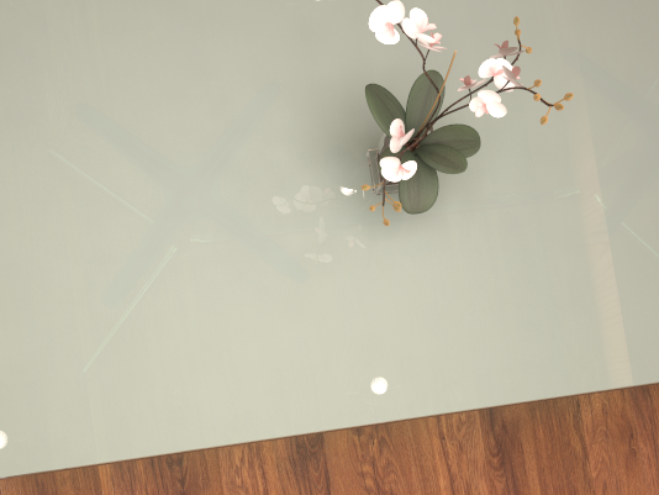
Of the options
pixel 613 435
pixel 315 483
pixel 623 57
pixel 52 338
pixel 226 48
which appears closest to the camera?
pixel 52 338

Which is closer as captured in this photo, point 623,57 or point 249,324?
point 249,324

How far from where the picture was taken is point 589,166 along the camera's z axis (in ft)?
7.07

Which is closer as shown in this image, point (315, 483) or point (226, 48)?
point (226, 48)

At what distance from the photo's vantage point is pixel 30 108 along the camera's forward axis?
197 centimetres

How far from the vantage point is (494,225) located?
2093 millimetres

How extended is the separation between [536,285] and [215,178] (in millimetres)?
627

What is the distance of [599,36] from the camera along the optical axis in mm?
2213

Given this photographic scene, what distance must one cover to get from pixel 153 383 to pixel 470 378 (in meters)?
0.58

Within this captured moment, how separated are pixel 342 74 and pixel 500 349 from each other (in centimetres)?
59

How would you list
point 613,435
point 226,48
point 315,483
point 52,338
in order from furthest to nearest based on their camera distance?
point 613,435 > point 315,483 > point 226,48 > point 52,338

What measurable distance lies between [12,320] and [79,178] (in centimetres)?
28

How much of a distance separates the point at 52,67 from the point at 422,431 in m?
1.19

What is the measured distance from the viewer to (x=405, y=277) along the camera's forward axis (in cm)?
204

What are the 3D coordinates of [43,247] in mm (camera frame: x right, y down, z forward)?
(-509, -2, 1926)

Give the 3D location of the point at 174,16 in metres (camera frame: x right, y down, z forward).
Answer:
(-0.29, -0.42, 2.06)

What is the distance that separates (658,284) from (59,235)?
112cm

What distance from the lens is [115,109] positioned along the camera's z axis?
2.00 m

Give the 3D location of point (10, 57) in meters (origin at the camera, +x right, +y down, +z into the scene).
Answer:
(-0.58, -0.34, 1.99)

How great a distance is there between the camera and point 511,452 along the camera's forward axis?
2.59 meters

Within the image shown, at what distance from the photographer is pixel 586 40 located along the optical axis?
7.23ft

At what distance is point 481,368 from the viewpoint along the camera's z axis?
203 centimetres

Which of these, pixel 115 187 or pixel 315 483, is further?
pixel 315 483
